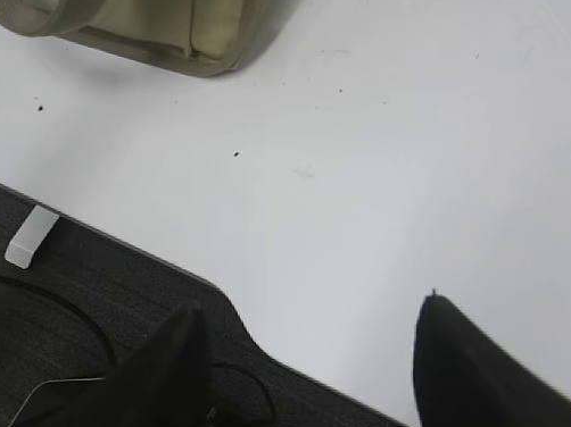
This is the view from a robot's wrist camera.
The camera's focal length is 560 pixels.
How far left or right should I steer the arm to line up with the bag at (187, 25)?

3 inches left, more or less.

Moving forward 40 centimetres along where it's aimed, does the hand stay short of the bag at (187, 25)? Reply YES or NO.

NO

